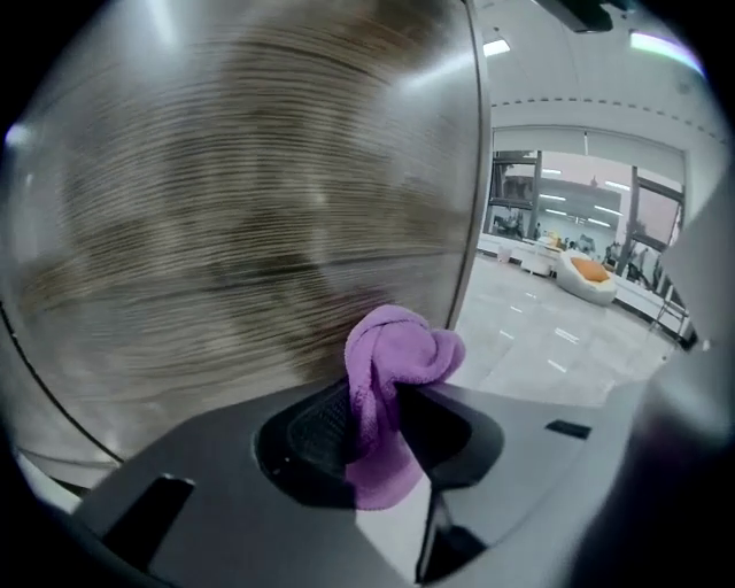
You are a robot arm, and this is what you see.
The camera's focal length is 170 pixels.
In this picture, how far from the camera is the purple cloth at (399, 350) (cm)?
It's about 9.0 cm away.

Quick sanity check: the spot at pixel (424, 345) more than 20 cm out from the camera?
no

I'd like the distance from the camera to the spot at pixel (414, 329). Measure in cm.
About 9.6 cm from the camera.

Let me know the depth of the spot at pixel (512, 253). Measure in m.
It's roughly 2.503 m from the lens.

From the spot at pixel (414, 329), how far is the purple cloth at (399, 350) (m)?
0.016 m

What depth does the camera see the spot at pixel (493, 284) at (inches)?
Close to 53.2 in.

